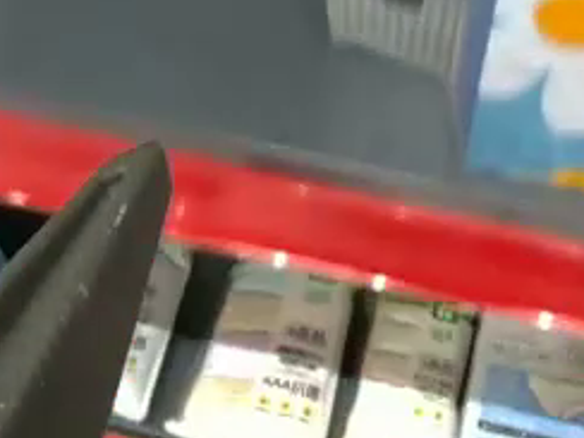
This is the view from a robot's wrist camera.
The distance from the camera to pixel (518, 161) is 31.9 cm.
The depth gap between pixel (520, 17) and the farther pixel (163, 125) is 9.2 cm.
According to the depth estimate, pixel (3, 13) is 39.3 cm from the camera.
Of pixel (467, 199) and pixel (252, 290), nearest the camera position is pixel (467, 199).
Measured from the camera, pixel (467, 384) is 73.2 cm away.
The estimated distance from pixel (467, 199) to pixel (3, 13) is 24.0 cm.
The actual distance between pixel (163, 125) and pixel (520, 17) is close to 16.5 cm.
